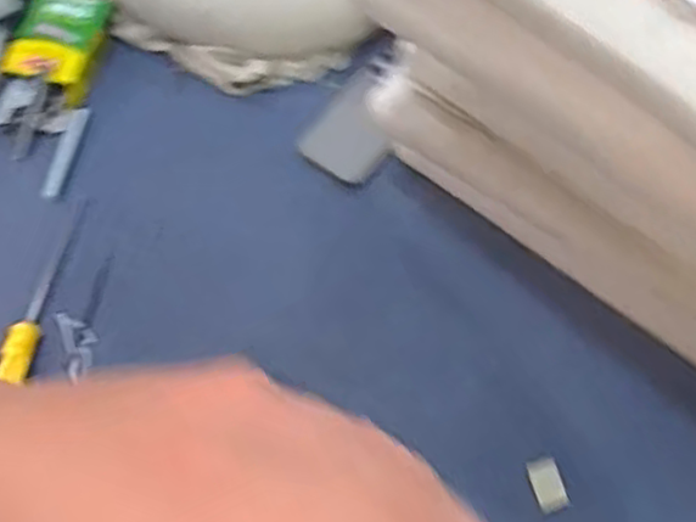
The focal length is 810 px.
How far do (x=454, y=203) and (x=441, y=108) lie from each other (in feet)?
0.42

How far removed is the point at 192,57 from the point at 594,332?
19.52 inches

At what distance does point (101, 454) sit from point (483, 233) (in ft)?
1.98

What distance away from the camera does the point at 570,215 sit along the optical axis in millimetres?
701

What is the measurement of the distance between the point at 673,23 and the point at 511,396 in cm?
41.4

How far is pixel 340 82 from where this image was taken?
855mm

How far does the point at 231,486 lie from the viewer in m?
0.19

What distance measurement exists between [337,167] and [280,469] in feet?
2.12

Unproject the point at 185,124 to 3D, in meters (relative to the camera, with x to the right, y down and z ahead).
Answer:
(-0.169, -0.144, 0.856)

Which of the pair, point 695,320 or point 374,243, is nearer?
point 695,320

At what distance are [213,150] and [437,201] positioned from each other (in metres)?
0.24

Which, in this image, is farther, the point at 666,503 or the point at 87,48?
the point at 87,48

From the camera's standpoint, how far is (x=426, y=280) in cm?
80.0

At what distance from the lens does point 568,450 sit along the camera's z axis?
2.355ft

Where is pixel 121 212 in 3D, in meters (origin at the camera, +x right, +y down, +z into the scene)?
(-0.230, -0.051, 0.842)

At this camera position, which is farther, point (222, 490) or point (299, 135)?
point (299, 135)

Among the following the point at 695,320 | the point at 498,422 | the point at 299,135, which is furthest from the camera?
the point at 299,135

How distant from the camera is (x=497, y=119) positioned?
660 mm

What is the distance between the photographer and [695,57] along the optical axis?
1.365ft

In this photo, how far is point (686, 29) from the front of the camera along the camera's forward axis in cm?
42.0

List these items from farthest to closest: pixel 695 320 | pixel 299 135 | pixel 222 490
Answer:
pixel 299 135, pixel 695 320, pixel 222 490

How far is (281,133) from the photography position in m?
0.83

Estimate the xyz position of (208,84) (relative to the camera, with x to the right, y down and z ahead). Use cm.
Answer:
(-14.7, -18.8, 86.4)
